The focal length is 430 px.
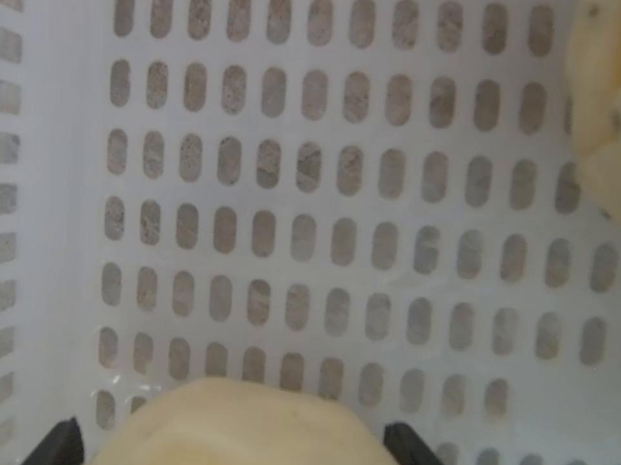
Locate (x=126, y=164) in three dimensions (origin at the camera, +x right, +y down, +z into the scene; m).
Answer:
(-0.046, -0.016, 0.100)

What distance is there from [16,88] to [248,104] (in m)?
0.052

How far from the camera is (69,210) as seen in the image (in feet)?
0.323

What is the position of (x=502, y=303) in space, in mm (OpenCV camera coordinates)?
(45, 15, 114)

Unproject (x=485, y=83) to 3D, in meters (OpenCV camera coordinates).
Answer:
(0.040, -0.033, 0.107)

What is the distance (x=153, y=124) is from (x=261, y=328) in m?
0.055

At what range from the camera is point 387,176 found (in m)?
0.108

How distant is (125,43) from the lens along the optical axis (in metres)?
0.096

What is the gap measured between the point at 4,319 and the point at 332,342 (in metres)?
0.079

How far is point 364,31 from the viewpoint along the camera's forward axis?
10.2 cm

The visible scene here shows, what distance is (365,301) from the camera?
4.41 inches

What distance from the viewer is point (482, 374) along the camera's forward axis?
0.117 metres

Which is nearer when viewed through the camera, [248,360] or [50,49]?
[50,49]

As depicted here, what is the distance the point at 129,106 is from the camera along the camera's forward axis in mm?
98

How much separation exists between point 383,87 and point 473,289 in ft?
0.166

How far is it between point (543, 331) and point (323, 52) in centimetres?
8.2

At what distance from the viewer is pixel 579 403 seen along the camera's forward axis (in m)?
0.119

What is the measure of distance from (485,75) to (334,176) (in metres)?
0.041

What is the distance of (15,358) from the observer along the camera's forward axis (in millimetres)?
95
